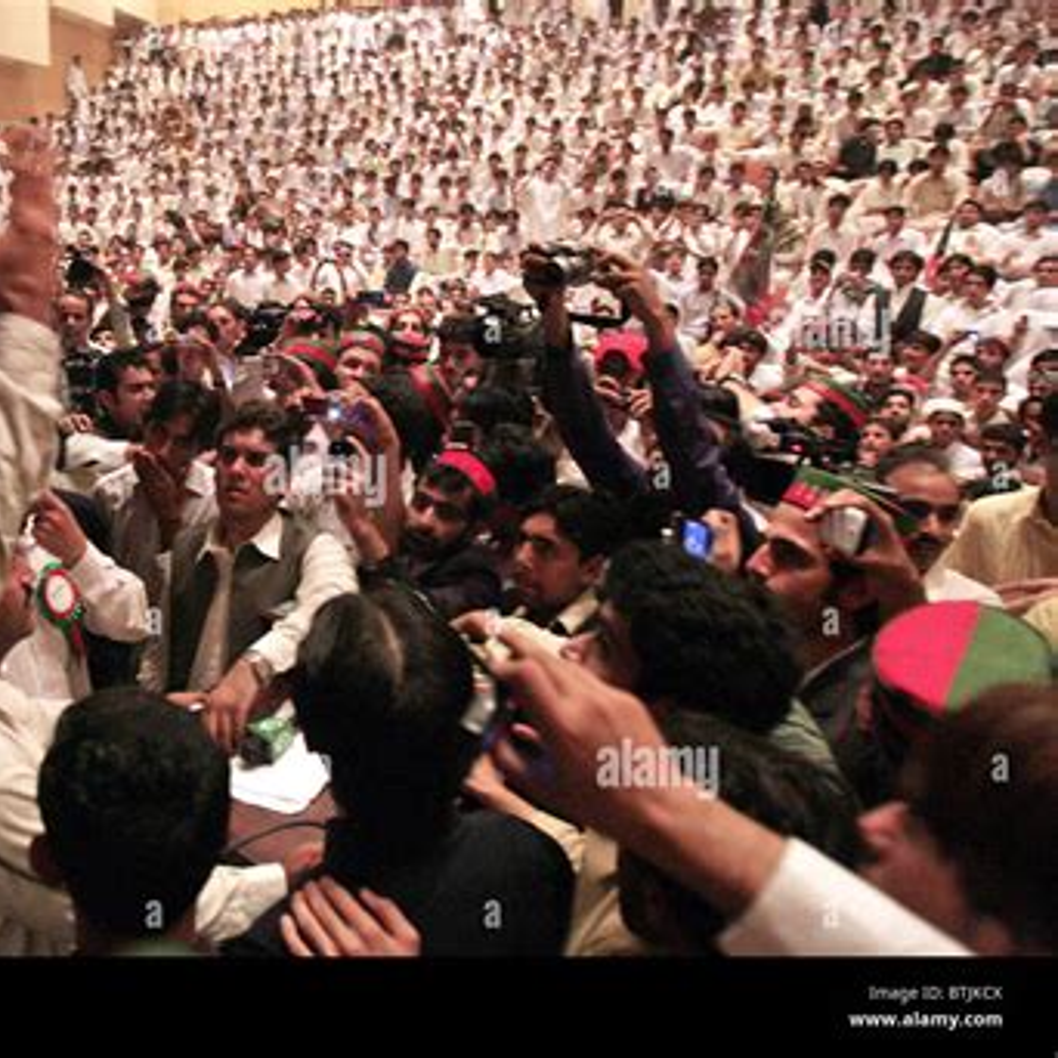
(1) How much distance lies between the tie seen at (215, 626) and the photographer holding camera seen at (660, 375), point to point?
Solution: 1.16 metres
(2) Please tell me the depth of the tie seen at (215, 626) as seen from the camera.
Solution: 4.48 metres
